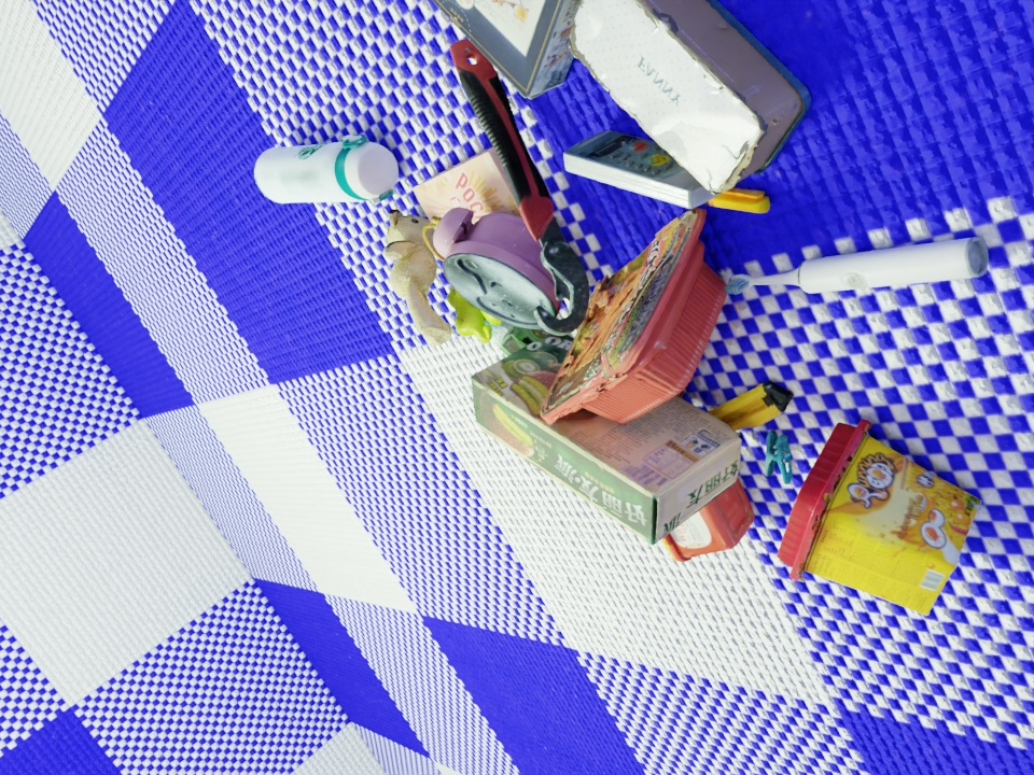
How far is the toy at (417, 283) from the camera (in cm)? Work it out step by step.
Edge pixels: (402, 212), (429, 344)
True size across the view: about 14.3 cm
Size in the image = sqrt((429 - 402)^2 + (344 - 212)^2) = 135 px
Focal length: about 990 px
Depth = focal length * true size / size in the image = 990 * 14.3 / 135 = 104.9 cm
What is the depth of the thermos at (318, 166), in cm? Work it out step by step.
Edge pixels: (253, 171), (399, 168)
True size across the view: about 16.2 cm
Size in the image = sqrt((399 - 253)^2 + (171 - 168)^2) = 146 px
Depth = focal length * true size / size in the image = 990 * 16.2 / 146 = 109.8 cm
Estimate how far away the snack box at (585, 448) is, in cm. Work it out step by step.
Edge pixels: (503, 358), (713, 501)
True size across the view: about 23.0 cm
Size in the image = sqrt((713 - 503)^2 + (501 - 358)^2) = 254 px
Depth = focal length * true size / size in the image = 990 * 23.0 / 254 = 89.6 cm
